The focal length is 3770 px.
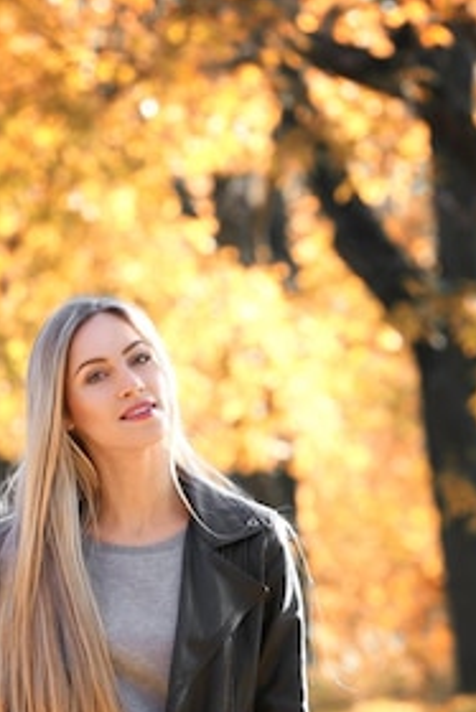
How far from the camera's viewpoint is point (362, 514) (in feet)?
155

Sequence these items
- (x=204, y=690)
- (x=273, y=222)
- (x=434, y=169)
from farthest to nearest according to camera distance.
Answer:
(x=273, y=222)
(x=434, y=169)
(x=204, y=690)

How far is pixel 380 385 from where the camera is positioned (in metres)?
46.6

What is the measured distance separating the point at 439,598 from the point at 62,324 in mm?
39118

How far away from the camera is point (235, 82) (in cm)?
2370

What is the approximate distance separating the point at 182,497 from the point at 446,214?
79.2 feet

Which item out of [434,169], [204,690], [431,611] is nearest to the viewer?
[204,690]

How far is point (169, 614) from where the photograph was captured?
6.84 m

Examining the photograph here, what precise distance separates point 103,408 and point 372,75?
1804 centimetres

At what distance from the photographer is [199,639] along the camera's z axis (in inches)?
263

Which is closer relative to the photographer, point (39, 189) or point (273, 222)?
point (39, 189)

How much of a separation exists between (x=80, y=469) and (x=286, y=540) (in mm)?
411

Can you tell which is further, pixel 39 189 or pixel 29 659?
pixel 39 189

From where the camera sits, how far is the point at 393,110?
1124 inches

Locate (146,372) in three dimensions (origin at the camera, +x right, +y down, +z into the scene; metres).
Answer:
(-0.17, 0.03, 7.03)

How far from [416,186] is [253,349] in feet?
26.2

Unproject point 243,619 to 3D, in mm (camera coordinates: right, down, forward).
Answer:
(9, 475, 6793)

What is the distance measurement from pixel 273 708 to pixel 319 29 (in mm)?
17143

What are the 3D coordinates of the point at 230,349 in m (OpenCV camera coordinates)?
(-0.06, -0.05, 30.87)

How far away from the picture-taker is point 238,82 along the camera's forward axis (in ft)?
78.1

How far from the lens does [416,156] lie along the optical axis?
29.8 m

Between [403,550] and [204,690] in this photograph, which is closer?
[204,690]

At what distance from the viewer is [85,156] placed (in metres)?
22.9
